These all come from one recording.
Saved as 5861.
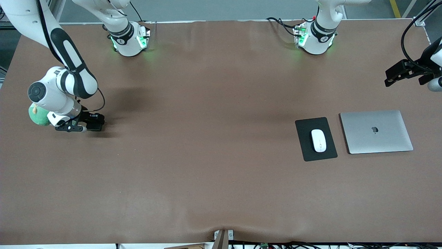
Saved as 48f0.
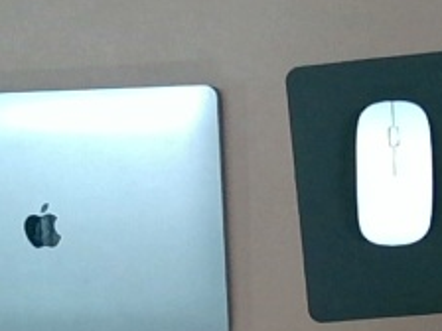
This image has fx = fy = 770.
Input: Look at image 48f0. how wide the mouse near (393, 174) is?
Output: Around 5.9 centimetres, I'd say.
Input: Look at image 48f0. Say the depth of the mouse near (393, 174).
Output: That's 58.8 centimetres.
